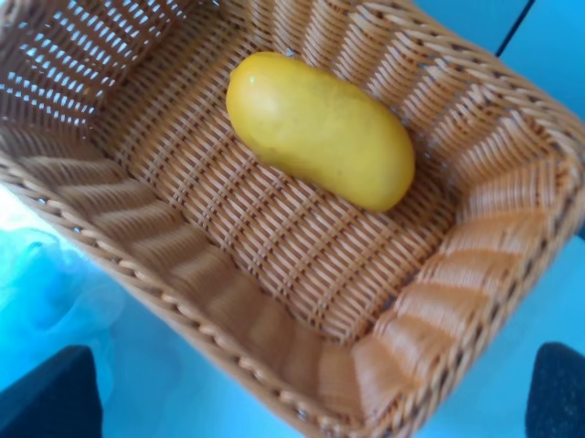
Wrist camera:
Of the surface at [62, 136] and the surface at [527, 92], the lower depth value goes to the surface at [527, 92].
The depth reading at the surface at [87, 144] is 348 millimeters.
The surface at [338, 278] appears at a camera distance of 335 millimeters.
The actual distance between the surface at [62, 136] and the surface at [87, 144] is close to 19 millimeters.
